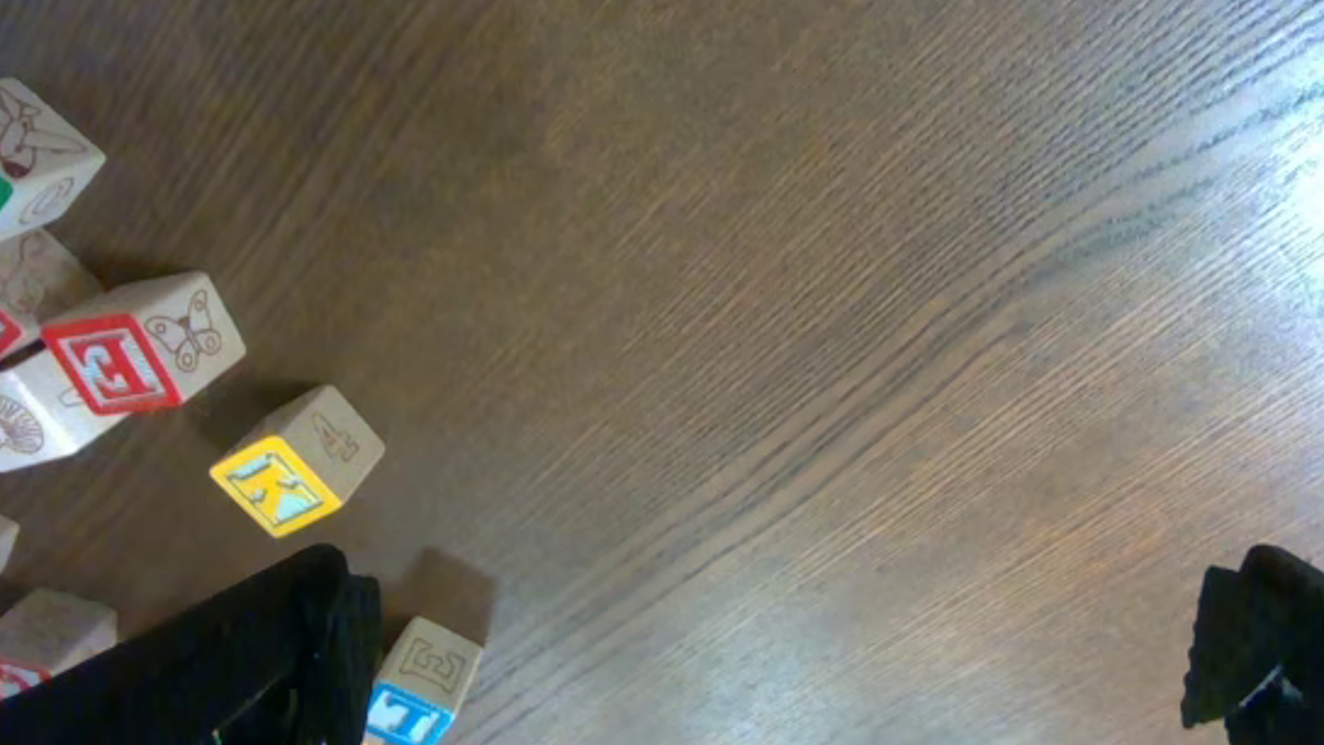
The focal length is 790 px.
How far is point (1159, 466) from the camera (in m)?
0.256
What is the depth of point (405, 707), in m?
0.280
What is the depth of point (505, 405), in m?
0.258
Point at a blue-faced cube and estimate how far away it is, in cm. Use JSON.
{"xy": [424, 678], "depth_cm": 28.3}
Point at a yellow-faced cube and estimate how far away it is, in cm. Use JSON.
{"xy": [310, 451], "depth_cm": 23.7}
